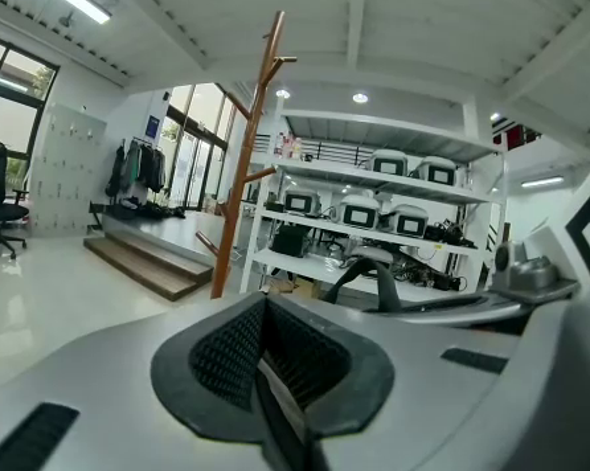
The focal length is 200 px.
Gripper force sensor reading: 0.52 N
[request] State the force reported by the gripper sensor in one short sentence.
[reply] The gripper force sensor reads 0.52 N.
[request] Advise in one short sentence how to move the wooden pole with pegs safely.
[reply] Grip the pole firmly by its main upright, not its pegs, and keep it from tipping.
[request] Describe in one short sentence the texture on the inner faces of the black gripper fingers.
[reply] The inner faces have a fine, grid-like textured surface.
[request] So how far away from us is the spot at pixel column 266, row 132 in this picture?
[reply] around 6.94 meters
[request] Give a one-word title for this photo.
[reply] Workshop
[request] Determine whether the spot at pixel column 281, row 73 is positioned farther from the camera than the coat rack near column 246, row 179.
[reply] yep
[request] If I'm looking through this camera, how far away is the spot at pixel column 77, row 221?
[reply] around 1.89 meters
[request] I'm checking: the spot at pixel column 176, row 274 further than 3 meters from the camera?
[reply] nope
